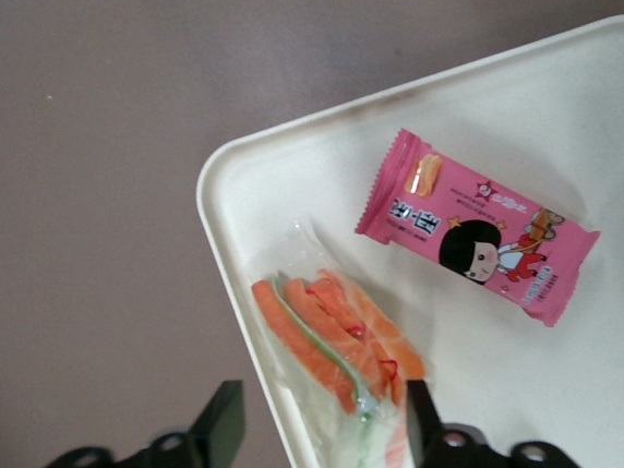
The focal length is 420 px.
From the wrist camera's point of view, how high or low is the pink snack packet relative to the gripper's aim?
Answer: 56 millimetres up.
If the hand keeps moving straight where it points, how far until the fingertips are level with the sandwich?
Answer: 76 millimetres.
gripper pushed 78 millimetres where it points... still short of the pink snack packet?
Answer: No.
Please say if the pink snack packet is on the left or right of the tool.
Answer: Right.
